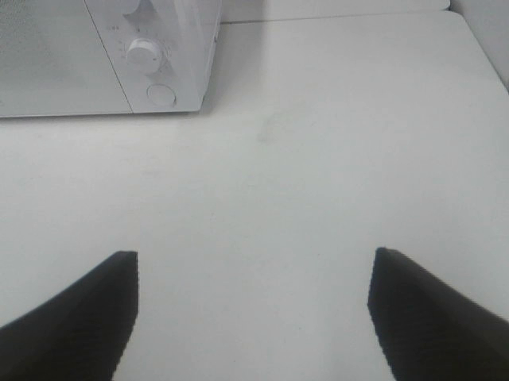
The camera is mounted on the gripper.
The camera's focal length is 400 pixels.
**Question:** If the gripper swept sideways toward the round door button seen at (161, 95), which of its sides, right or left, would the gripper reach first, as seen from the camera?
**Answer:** right

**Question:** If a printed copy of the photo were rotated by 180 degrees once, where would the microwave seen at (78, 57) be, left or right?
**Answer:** right

